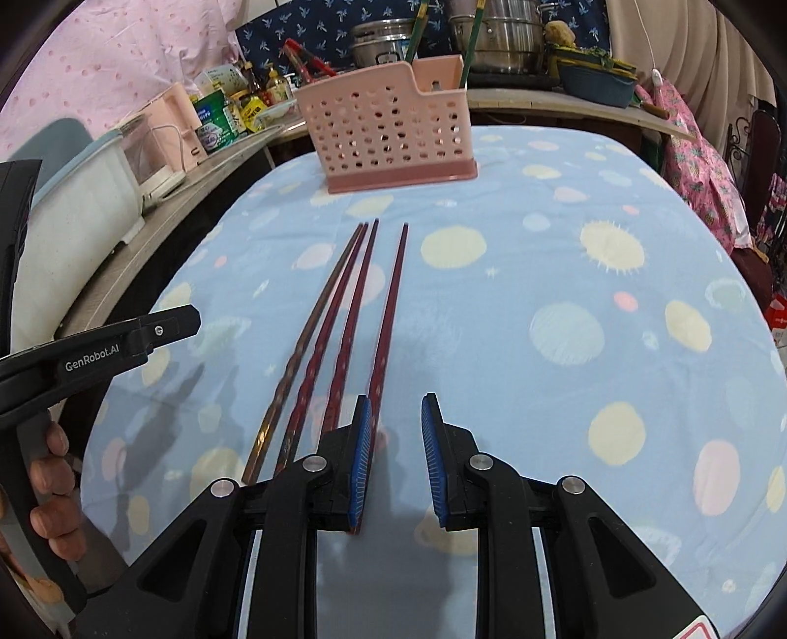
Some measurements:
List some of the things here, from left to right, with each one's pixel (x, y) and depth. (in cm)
- green canister: [216, 132], 63.0 cm
- yellow condiment bottle: [278, 87], 76.9 cm
- clear plastic container: [278, 112], 64.9 cm
- dark red chopstick: [332, 413], 16.5 cm
- dark red chopstick: [377, 382], 17.3 cm
- pink plastic basket: [399, 124], 27.1 cm

